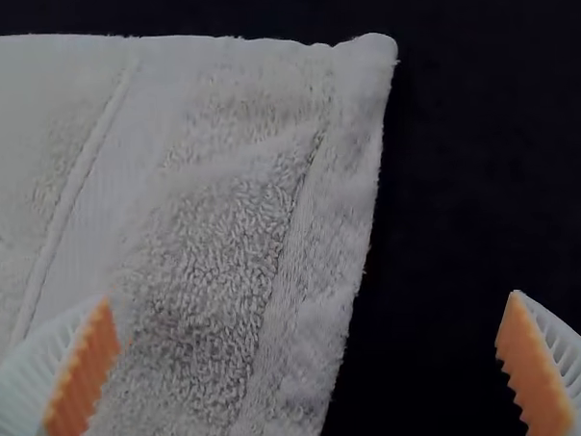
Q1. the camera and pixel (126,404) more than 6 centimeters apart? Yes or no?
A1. Yes

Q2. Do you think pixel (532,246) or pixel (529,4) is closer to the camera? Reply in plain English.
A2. Closer: pixel (532,246)

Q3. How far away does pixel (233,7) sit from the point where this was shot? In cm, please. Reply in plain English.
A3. The camera is 19.4 centimeters from pixel (233,7).

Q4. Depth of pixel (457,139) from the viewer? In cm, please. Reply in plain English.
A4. Close to 15.4 centimeters.

